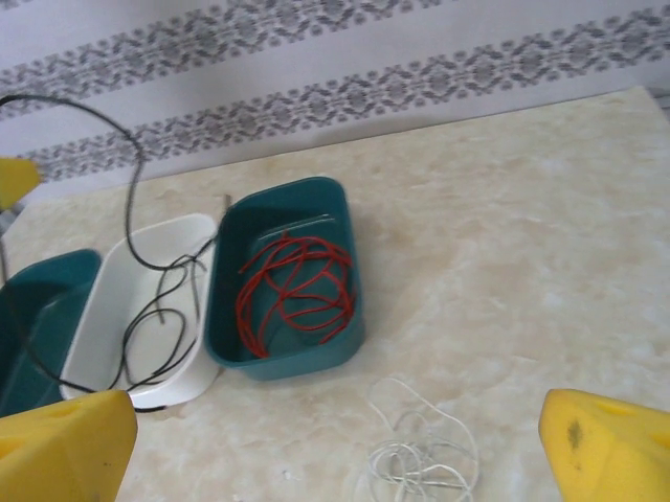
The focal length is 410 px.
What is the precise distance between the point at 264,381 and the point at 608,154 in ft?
1.591

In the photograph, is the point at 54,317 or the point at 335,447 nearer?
the point at 335,447

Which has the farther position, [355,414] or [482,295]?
[482,295]

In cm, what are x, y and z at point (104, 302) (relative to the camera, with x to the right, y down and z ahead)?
(-28.7, 5.9, 50.8)

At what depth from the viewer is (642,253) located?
15.94 inches

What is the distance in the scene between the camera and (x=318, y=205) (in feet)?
1.776

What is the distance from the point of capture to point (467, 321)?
1.353 ft

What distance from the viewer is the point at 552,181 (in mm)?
494

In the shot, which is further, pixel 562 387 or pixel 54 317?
pixel 54 317

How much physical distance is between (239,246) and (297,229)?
81 mm

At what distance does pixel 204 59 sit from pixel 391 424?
535mm

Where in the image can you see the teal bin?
(351, 261)

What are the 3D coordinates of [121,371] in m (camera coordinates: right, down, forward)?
(-0.255, 0.139, 0.489)

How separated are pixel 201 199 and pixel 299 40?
0.952ft

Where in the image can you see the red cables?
[293, 293]

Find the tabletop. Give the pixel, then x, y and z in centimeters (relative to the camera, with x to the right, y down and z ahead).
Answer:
(544, 261), at (22.0, 0.7, 42.9)

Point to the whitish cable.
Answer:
(419,460)

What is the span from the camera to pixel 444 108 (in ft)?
1.985

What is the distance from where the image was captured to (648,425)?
0.072 m

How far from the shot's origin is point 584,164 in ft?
1.626

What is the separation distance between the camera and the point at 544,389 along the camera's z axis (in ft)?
1.158
